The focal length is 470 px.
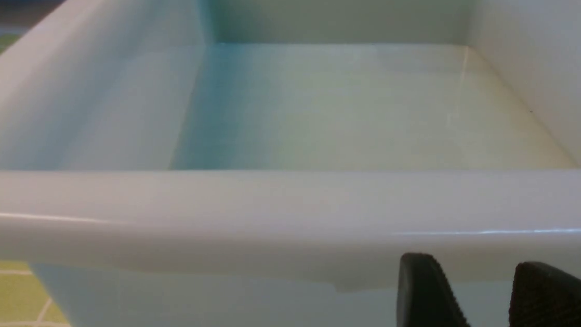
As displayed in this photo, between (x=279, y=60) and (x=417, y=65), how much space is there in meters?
0.157

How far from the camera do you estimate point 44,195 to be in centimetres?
13.4

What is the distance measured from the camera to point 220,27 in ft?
1.827

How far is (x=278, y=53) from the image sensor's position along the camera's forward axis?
21.74 inches

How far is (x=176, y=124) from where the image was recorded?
0.407 metres

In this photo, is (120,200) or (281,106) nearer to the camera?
(120,200)

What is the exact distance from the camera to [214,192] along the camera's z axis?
134 mm

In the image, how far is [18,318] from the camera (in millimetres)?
273

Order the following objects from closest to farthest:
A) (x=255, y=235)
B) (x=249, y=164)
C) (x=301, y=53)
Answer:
(x=255, y=235)
(x=249, y=164)
(x=301, y=53)

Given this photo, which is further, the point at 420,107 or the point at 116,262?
the point at 420,107

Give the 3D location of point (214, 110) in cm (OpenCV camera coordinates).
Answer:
(-7.2, -5.0, 45.0)

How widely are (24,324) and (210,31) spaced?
0.379 metres

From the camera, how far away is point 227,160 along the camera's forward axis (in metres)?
0.387

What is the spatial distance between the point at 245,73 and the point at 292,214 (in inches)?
15.97

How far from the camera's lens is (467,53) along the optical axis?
0.553 metres

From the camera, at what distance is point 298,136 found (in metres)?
0.416

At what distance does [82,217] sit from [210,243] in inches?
1.38

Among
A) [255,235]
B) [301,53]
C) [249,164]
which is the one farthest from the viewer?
[301,53]

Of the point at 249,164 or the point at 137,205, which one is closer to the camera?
the point at 137,205

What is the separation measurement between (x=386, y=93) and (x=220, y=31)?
21.6cm

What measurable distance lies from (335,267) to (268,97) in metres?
0.359

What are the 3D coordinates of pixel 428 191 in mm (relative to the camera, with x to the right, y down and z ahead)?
(39, 8, 133)

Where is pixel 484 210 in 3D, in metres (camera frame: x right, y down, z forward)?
(0.053, 0.013, 0.126)
